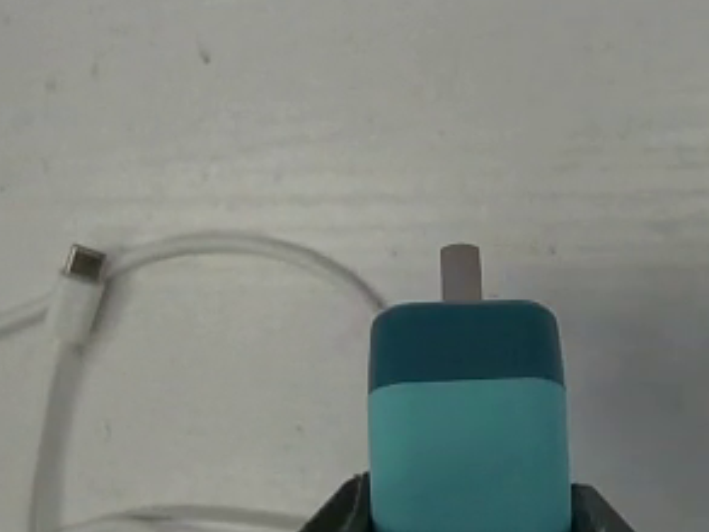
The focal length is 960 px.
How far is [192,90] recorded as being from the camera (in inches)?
9.18

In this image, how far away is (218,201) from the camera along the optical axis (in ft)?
0.757

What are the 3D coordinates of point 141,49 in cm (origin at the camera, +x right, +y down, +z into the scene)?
(-4.9, -5.0, 23.9)

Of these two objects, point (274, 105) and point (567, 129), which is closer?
point (567, 129)

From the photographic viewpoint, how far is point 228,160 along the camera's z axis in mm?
229

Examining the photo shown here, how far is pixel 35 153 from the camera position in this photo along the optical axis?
0.252 metres

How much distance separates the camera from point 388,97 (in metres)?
0.213

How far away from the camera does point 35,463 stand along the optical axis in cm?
25.5

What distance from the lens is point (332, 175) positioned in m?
0.218

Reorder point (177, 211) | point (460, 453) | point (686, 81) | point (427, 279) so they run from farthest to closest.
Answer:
point (177, 211) → point (427, 279) → point (686, 81) → point (460, 453)

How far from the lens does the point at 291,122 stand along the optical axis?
222 millimetres

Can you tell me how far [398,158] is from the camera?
21.2 cm

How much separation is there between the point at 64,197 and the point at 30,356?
42mm

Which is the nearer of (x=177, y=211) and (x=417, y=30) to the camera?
(x=417, y=30)

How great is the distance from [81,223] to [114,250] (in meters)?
0.012

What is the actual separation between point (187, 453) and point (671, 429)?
0.117 meters

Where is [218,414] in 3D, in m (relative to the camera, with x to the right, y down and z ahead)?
(-0.032, 0.036, 0.232)

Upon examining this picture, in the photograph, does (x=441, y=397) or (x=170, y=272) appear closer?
(x=441, y=397)

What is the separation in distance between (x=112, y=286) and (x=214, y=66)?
0.059 metres

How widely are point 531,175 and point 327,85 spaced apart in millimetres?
50

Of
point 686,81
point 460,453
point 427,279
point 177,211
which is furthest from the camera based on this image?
point 177,211

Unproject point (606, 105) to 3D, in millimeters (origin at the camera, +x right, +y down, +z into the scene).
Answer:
(51, -32, 193)
